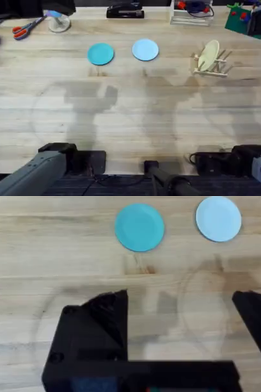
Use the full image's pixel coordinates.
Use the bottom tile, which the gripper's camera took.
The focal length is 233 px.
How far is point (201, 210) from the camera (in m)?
0.56
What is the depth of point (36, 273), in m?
0.51
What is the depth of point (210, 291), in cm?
54.8
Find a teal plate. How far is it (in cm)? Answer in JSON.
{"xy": [139, 227], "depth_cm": 54.1}
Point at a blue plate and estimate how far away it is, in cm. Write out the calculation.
Position in the image: (219, 218)
Endpoints: (195, 218), (241, 218)
Size in the image = 241 - 195 = 46 px
Actual size ≈ 11.6 cm
Depth = focal length * actual size / size in the image = 233 * 11.6 / 46 = 58.8 cm
